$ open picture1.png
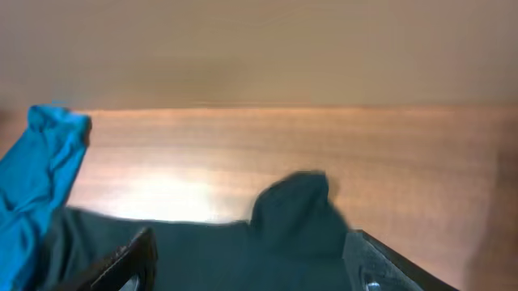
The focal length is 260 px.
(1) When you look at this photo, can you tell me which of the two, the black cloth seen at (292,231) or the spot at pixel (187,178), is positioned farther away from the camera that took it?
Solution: the spot at pixel (187,178)
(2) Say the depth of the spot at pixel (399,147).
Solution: 15.6 inches
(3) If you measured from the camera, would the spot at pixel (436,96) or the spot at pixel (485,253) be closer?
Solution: the spot at pixel (485,253)
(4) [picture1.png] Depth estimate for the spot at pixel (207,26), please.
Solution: 13.9 inches
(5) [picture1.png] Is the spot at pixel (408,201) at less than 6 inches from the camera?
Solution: no
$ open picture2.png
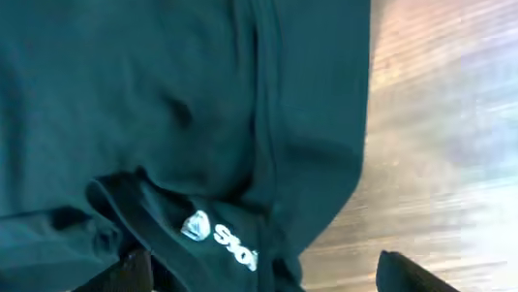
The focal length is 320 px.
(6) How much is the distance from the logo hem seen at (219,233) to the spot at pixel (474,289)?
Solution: 6.6 inches
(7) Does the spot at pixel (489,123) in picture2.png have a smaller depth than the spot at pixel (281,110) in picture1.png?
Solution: yes
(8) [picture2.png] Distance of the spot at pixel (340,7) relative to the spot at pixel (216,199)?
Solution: 5.8 inches
